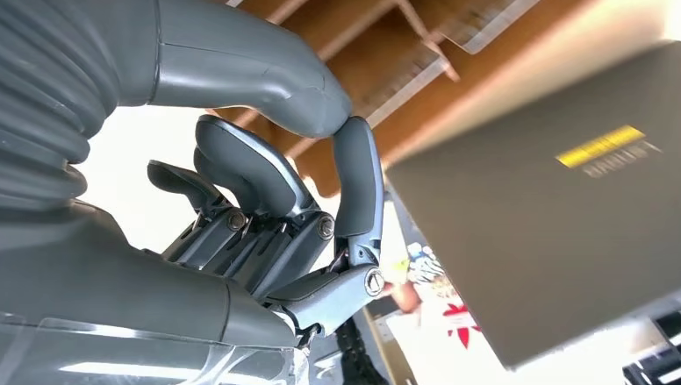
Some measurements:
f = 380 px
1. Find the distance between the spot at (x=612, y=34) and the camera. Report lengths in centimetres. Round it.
38 cm from the camera.
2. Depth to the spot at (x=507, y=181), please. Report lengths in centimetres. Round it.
Close to 34 cm.
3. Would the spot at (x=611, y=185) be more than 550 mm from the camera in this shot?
no
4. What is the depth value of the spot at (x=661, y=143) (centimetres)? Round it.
Its depth is about 31 cm.
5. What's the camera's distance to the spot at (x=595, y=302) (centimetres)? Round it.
Approximately 23 cm.
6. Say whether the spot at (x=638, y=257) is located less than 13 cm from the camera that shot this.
no
